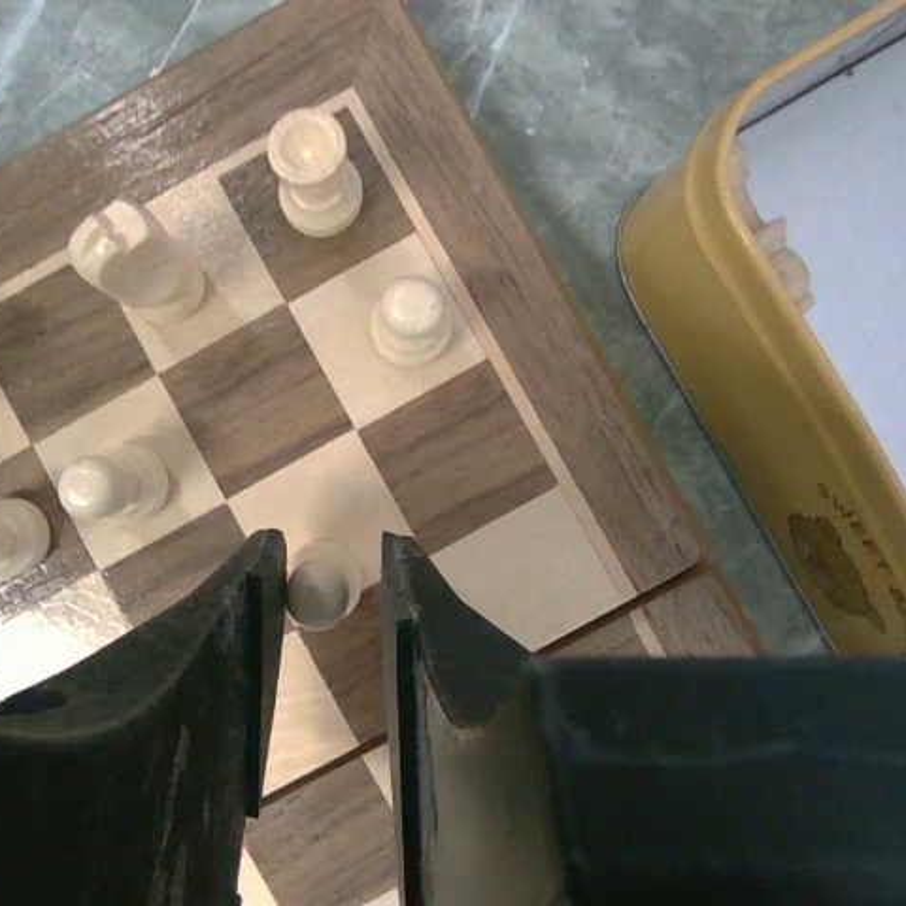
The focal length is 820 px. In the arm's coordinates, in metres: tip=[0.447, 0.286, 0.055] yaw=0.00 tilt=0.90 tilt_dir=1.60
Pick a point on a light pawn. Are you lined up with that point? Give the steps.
Light pawn: pixel (323, 580)
Spot straight below the gripper: (333, 551)
Gap right in the image ≈ -0.001 m
Gap up in the image ≈ -0.005 m
Image right, in the arm's axes = (cos(yaw), sin(yaw)) = (cos(0.00), sin(0.00)) = (1.000, 0.000)
Image up, in the arm's axes = (-sin(yaw), cos(yaw)) = (0.000, 1.000)
Move = gap right × image right + gap up × image up = -0.001 × (1.000, 0.000) + (-0.005) × (0.000, 1.000) = (-0.001, -0.005) m
Target = tip + move = (0.447, 0.286) + (-0.001, -0.005) = (0.446, 0.281) m
Length of the move = √((-0.001)² + (-0.005)²) = 0.005 m
Lined up (within 0.02 m)? 0.005 < 0.02, so yes
